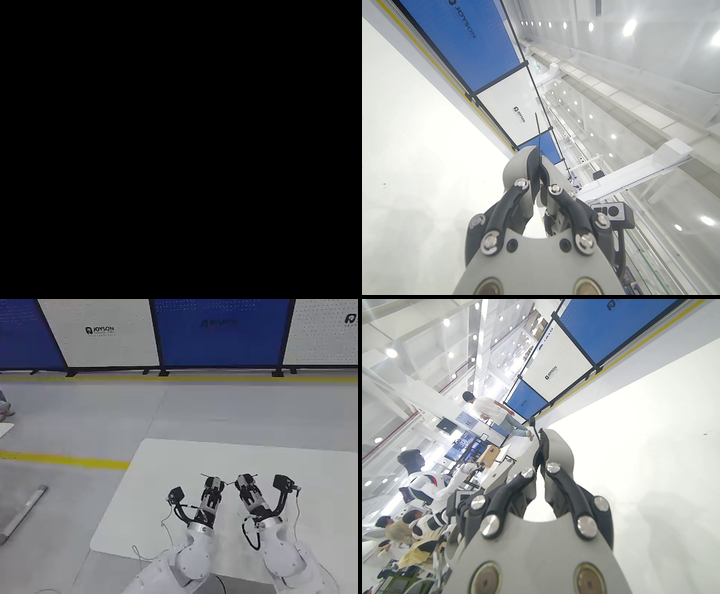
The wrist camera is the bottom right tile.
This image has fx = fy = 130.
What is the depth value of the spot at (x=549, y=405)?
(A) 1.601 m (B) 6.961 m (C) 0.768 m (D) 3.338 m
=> (D)
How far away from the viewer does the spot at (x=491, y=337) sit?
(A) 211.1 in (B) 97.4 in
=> (A)
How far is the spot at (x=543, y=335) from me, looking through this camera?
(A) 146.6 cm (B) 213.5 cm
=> (B)
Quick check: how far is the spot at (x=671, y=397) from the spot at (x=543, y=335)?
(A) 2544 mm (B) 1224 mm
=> (A)
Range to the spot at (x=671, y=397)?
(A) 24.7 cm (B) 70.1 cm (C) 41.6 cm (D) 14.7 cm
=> (A)
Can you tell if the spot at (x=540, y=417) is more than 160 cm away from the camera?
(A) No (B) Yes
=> (B)
